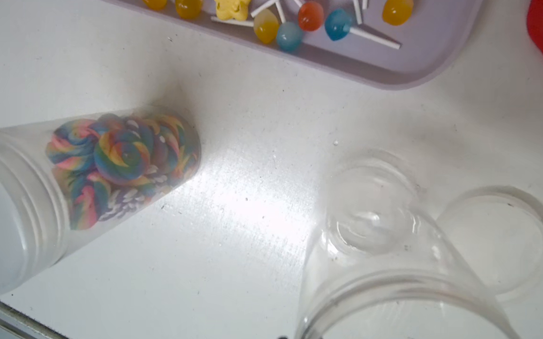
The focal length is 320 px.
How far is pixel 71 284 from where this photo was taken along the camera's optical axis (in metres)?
0.28

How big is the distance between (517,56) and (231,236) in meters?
0.20

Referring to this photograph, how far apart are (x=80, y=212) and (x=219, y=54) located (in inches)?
4.50

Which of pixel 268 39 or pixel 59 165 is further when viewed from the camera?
pixel 268 39

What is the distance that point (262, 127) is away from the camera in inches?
8.08

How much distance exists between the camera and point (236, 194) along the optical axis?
0.22 metres

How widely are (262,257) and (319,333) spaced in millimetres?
140

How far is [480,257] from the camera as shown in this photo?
0.19 m

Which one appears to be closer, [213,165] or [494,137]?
[494,137]

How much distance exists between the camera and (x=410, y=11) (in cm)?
16.3

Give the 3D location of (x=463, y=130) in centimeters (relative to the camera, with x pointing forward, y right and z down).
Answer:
(17.7, 11.1, -2.1)

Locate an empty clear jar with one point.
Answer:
(393,283)

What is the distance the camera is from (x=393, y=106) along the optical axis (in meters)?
0.18

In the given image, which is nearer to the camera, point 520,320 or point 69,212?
point 69,212

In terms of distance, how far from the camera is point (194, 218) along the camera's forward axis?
0.766 ft

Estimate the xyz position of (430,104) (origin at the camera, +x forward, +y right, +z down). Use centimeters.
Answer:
(17.8, 9.2, -3.5)

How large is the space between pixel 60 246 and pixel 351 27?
17.1 centimetres

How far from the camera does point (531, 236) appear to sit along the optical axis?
7.16 inches
